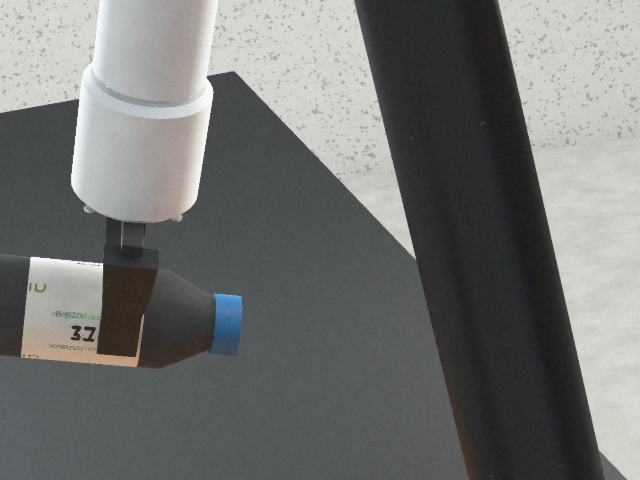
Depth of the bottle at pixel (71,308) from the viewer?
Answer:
~0.785 m
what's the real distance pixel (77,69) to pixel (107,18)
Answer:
~3.258 m
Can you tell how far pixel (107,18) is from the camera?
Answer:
~0.707 m
